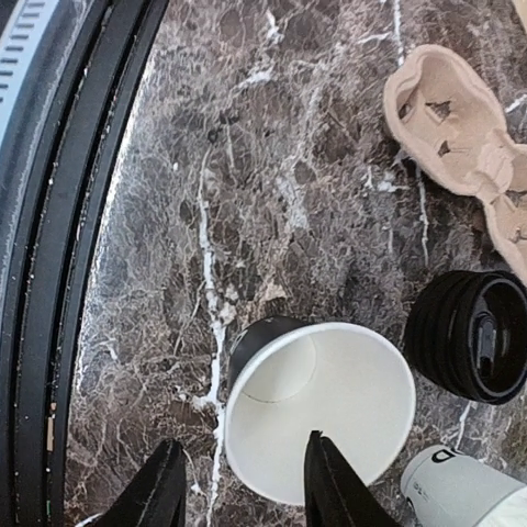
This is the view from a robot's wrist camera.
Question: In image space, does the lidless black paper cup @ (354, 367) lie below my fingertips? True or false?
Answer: False.

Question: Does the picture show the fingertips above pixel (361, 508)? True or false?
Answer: True.

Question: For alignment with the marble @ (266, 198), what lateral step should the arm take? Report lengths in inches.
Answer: Estimate: 0.5 inches to the right.

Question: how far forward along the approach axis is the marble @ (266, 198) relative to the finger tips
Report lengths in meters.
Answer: 0.185 meters more.

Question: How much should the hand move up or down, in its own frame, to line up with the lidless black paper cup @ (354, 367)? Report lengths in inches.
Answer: The gripper should go 1.2 inches down.

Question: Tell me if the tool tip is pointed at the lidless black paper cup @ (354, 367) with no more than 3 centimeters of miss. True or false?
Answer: false

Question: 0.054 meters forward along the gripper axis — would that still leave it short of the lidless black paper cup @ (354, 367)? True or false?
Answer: true

